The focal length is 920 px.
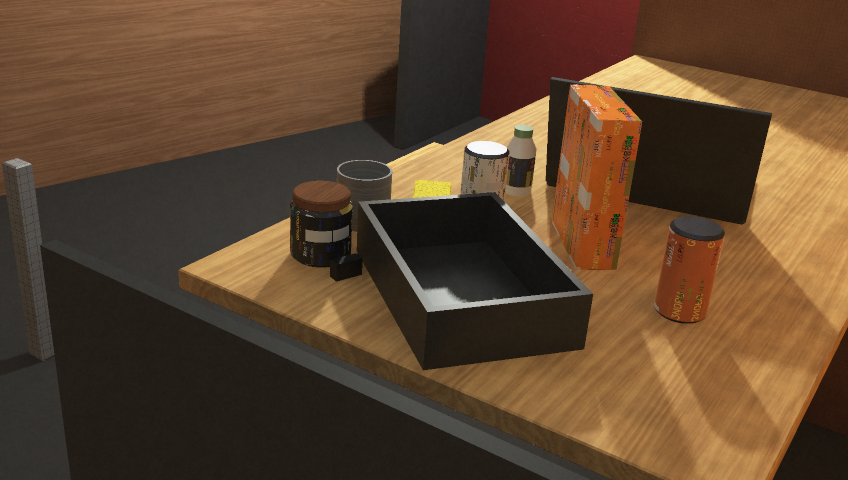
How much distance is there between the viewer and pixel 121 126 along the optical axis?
144.83 inches

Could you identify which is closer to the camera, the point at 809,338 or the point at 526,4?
the point at 809,338

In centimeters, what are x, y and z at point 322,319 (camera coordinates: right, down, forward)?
(-12.2, 9.6, 110.7)

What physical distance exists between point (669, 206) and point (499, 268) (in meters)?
0.38

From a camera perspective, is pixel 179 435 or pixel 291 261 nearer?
pixel 179 435

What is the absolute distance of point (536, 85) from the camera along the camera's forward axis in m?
4.36

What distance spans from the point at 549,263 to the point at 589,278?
139 millimetres

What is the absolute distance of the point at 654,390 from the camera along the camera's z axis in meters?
1.02

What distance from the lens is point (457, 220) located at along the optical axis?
1294 mm

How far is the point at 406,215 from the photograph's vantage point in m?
1.26

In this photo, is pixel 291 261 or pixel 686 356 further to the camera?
pixel 291 261

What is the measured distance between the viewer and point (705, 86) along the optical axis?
216.8cm

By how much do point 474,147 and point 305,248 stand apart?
295 mm

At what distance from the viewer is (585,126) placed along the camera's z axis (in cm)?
123.3

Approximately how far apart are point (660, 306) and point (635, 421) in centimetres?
23.8

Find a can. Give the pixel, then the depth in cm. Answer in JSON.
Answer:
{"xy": [689, 269], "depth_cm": 111.7}

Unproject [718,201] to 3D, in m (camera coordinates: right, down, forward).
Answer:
(0.459, -0.060, 1.433)

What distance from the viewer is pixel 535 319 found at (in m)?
1.04

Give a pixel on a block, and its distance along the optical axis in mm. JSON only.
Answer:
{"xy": [346, 267], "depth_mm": 1195}
